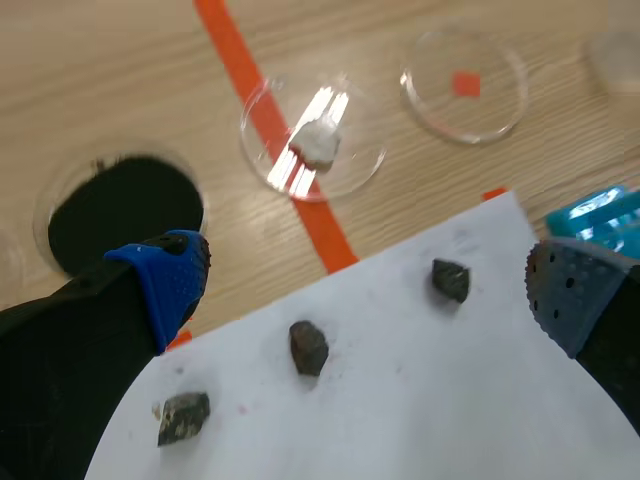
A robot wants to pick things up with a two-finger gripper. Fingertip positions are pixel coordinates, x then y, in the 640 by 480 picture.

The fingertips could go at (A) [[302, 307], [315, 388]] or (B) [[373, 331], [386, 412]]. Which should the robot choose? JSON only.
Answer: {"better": "A", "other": "misses"}

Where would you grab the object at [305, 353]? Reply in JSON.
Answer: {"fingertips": [[271, 354], [345, 340]]}

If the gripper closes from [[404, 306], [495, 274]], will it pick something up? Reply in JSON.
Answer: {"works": true}

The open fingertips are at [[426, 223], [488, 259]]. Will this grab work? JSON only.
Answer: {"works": false, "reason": "misses"}

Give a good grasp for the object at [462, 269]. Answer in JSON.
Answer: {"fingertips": [[426, 245], [463, 322]]}

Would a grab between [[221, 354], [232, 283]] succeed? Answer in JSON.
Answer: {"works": false, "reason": "misses"}

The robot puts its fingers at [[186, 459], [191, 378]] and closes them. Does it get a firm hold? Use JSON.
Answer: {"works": true}

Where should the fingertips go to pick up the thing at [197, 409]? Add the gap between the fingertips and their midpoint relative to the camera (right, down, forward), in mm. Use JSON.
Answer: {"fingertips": [[163, 377], [208, 452]], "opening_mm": 43, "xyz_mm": [-68, 83, 193]}

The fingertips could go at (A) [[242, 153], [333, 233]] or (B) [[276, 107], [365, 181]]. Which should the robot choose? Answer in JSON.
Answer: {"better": "B", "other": "misses"}

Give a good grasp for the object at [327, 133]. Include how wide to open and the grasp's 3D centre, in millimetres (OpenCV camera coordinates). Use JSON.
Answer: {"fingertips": [[291, 166], [344, 126]], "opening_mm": 46, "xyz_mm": [-3, -64, 247]}

